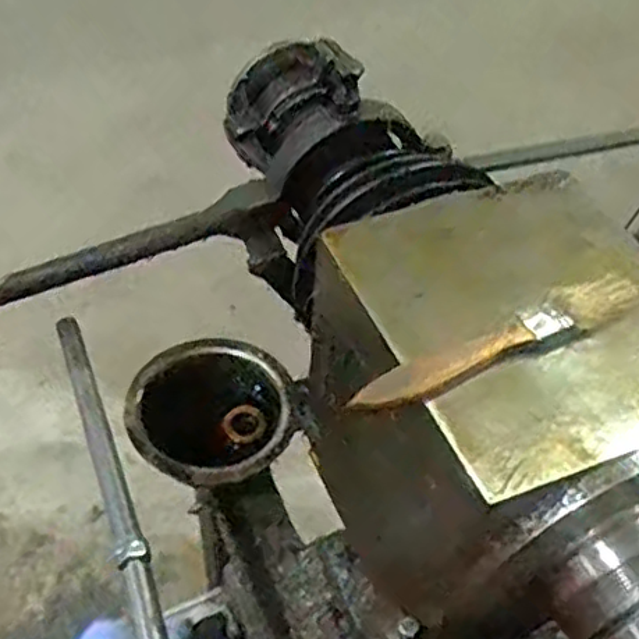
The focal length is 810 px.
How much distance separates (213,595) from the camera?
2.122 feet

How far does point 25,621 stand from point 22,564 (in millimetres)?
105

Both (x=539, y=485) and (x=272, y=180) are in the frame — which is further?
(x=272, y=180)

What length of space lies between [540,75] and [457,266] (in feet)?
4.12

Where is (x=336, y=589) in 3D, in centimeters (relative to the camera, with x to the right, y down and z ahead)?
(1.2, 20.2, 60.9)

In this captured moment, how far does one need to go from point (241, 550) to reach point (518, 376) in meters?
0.36

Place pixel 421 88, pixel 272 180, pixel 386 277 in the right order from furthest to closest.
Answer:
pixel 421 88 → pixel 272 180 → pixel 386 277

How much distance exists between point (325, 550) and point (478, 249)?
29.8 centimetres

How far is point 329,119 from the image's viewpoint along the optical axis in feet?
1.75

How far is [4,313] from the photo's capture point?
1547mm

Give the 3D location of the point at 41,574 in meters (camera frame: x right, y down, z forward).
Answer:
(-0.460, 0.421, 1.336)

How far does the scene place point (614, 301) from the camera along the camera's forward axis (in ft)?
1.27

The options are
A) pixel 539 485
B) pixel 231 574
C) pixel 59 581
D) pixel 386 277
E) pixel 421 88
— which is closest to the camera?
pixel 539 485

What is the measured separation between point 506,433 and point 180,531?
3.864 feet

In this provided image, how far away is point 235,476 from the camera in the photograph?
0.61m

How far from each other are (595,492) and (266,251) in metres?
0.29

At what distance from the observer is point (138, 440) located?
0.64 m

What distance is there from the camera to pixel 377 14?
52.49 inches

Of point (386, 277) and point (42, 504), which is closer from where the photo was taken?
point (386, 277)

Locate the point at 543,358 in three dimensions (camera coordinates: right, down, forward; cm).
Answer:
(10.1, 1.8, 37.0)

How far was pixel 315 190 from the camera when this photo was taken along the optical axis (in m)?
0.55

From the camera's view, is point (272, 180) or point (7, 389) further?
point (7, 389)

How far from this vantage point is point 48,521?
1.48 m
